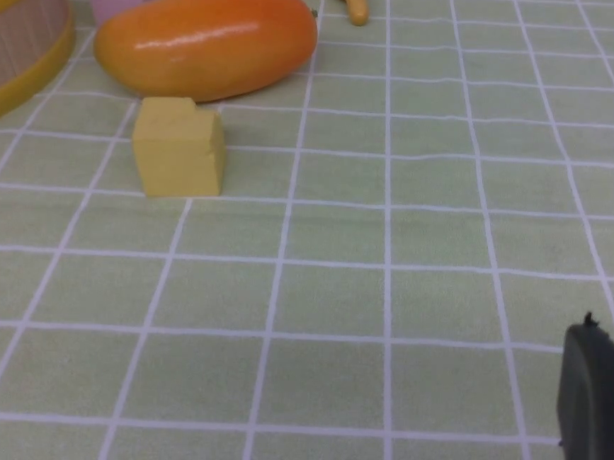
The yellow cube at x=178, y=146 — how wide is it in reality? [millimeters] Around 45 millimeters, I'd say.
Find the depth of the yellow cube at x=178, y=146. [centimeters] 30 centimeters from the camera.
